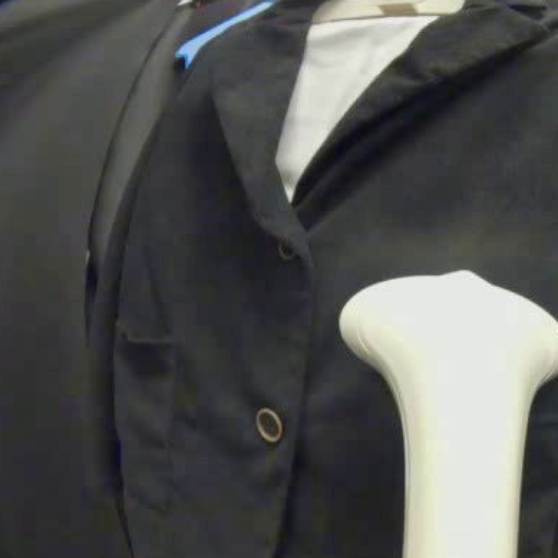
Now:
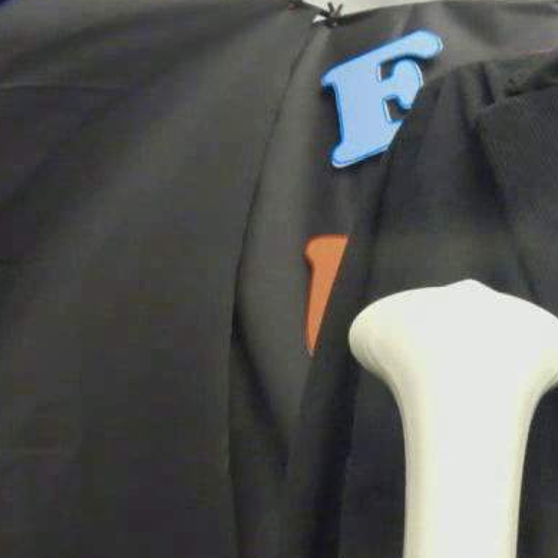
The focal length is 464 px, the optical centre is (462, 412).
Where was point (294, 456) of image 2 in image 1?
[94, 342]
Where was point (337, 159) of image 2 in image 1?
hidden
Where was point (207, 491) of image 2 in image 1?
[77, 441]
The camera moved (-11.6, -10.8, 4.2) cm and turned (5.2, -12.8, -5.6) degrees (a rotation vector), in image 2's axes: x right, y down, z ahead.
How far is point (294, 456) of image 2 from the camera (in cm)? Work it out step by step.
In image 1: (94, 342)
Lens distortion: too large to triangulate
Depth ≈ 34.1 cm
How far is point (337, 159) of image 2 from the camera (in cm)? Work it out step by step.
In image 1: hidden, so can't triangulate
Depth ≈ 71.8 cm
